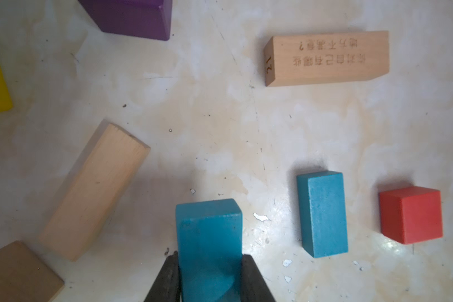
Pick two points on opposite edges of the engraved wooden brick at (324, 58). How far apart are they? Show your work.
Physical size ≈ 7.7 cm
Edges: (264, 61), (389, 55)
Apparent size = √((389 - 264)² + (61 - 55)²) = 125 px
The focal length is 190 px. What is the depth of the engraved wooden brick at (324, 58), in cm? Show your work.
Distance = focal length × physical size / apparent size = 190 × 7.7 / 125 = 11.7 cm
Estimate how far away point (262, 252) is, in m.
0.127
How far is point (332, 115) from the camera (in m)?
0.127
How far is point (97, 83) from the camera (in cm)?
11.2
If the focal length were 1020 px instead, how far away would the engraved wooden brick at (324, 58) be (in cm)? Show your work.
Distance = focal length × physical size / apparent size = 1020 × 7.7 / 125 = 62.8 cm
